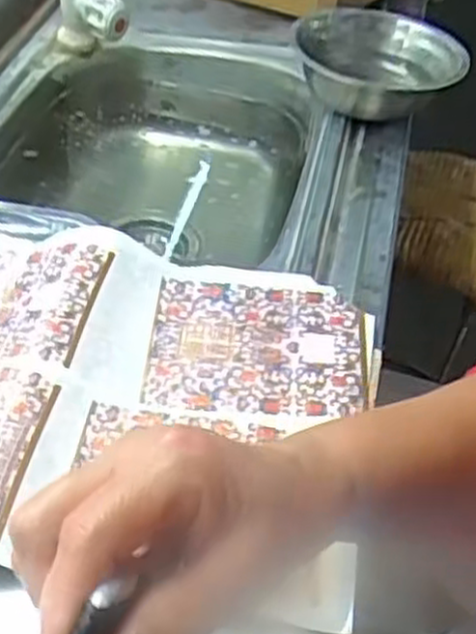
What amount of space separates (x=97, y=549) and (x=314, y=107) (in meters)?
0.763

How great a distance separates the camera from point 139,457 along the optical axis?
0.768ft

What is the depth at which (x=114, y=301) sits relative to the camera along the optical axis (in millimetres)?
552

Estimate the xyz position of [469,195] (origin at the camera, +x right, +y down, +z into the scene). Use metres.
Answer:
(0.331, -0.162, 1.240)

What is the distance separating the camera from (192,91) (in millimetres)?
989

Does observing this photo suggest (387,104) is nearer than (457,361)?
Yes

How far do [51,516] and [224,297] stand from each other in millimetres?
366

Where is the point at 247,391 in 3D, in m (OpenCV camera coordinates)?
(0.006, 0.049, 0.502)

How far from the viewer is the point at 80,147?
2.908ft

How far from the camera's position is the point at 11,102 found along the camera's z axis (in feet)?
2.776

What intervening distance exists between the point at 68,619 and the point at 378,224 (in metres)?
0.529

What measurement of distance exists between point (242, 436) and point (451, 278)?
2.264 feet

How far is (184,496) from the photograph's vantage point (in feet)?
0.742

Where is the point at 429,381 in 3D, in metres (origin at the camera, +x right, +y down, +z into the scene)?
(0.264, 0.096, 1.123)

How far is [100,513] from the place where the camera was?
21.3 centimetres

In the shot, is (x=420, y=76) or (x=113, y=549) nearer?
(x=113, y=549)

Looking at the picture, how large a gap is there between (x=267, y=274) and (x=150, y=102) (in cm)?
45.5

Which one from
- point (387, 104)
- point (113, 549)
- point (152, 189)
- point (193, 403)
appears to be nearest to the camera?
point (113, 549)

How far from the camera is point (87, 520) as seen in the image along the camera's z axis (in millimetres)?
212

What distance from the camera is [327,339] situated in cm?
54.4

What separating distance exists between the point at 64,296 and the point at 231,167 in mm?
343

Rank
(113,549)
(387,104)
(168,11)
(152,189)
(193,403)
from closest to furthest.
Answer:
(113,549) → (193,403) → (387,104) → (152,189) → (168,11)

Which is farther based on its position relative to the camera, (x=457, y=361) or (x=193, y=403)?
(x=457, y=361)
